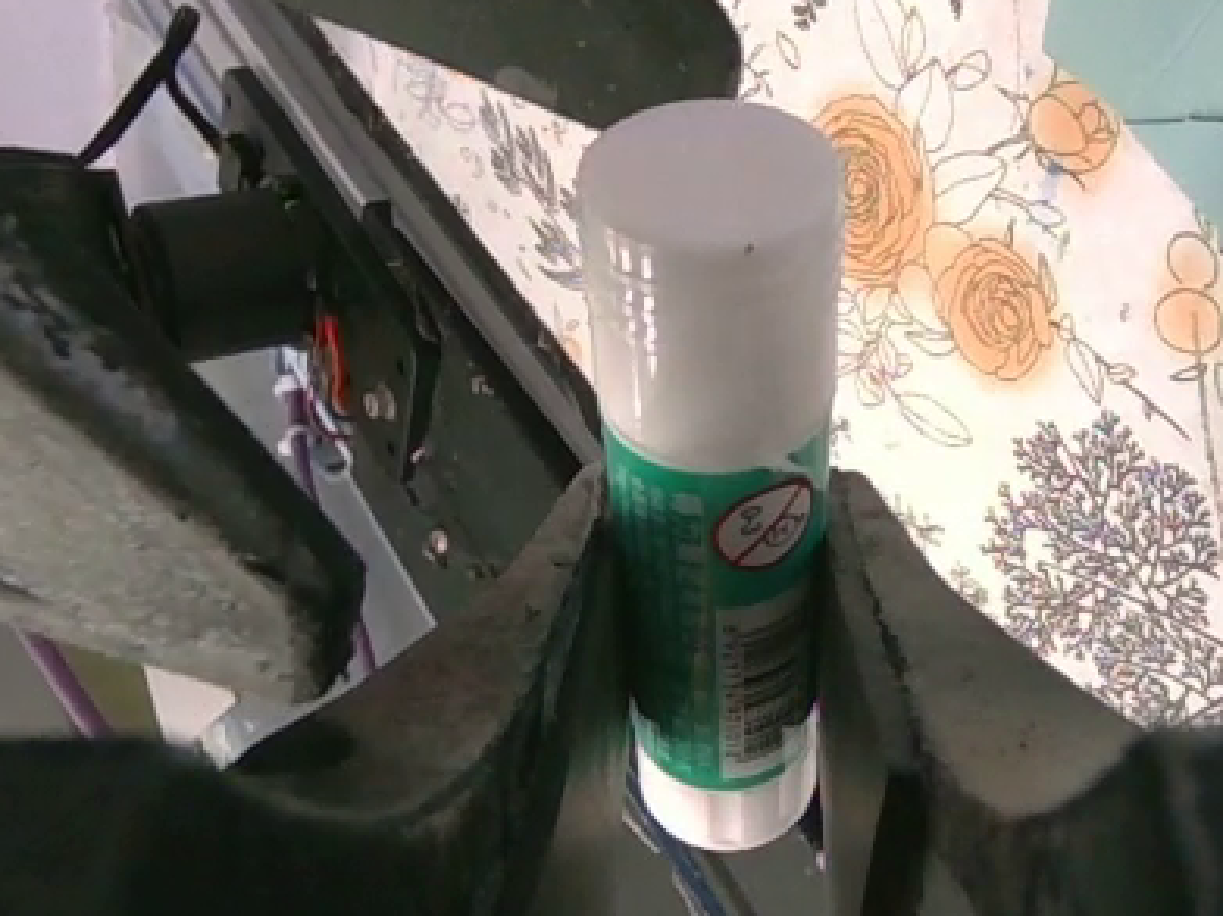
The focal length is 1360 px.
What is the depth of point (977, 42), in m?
0.247
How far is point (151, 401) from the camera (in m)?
0.071
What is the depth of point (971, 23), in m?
0.247
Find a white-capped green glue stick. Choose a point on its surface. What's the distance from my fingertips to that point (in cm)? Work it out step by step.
Where the fingertips would meet: pixel (724, 491), depth ≈ 14.9 cm
White-capped green glue stick: pixel (720, 470), depth ≈ 10.6 cm
Ahead = object depth - fingertip depth = 10.6 - 14.9 = -4.3 cm
Right of the fingertips ≈ 0.0 cm
Down from the fingertips ≈ -0.7 cm
Straight-line distance = √(ahead² + right² + down²) = √((-4.3)² + 0.0² + (-0.7)²) = 4.4 cm
